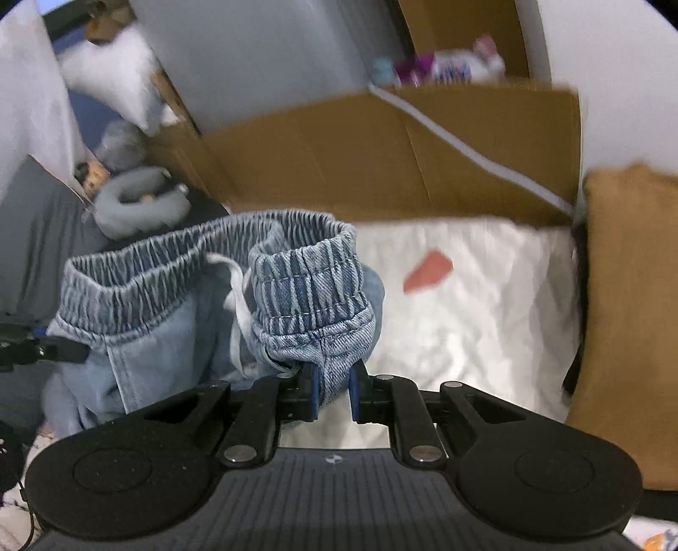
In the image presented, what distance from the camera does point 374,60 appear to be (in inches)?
19.92

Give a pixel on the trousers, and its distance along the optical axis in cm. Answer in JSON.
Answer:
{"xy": [309, 288], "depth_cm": 12.0}

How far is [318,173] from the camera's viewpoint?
59.0cm

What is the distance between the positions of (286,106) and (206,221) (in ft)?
1.158

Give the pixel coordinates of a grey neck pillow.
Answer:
(136, 204)

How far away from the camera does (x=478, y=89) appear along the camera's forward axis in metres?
0.296

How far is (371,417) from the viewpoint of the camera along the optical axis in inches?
3.55

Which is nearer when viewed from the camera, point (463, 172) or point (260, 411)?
point (260, 411)

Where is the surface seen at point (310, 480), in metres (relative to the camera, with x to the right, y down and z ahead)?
(-0.005, 0.034, 0.049)

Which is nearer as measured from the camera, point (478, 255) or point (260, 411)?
point (260, 411)

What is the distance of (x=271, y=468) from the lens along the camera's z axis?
0.173 ft

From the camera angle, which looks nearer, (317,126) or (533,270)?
(533,270)

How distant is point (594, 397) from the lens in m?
0.171

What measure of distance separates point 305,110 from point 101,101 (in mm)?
647

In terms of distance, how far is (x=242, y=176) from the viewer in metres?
0.725

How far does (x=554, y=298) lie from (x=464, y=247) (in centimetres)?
14.6

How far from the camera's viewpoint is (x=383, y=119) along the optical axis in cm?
42.2

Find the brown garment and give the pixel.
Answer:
(627, 297)

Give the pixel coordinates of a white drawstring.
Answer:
(237, 297)

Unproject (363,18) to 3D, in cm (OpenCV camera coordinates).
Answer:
(4.6, -53.3, 45.2)

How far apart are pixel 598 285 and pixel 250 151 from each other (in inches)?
26.46
